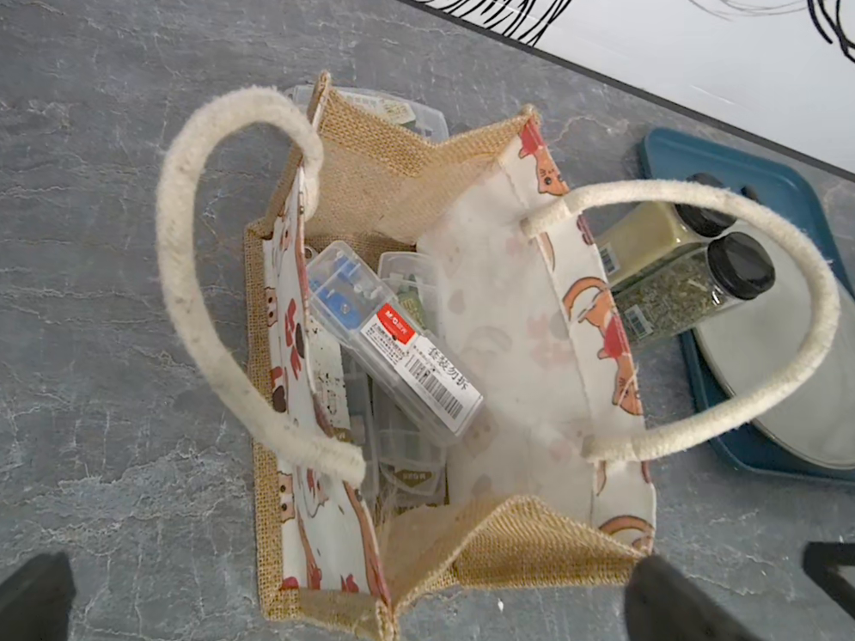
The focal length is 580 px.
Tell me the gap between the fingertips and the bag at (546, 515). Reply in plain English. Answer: Straight-line range from the fingertips to the bag at (546, 515): 15.2 centimeters.
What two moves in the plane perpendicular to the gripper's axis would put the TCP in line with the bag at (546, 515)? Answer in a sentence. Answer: The in-plane displacement from the gripper axis to the bag at (546, 515) amounts to 7.5 centimeters right and 9.6 centimeters down.
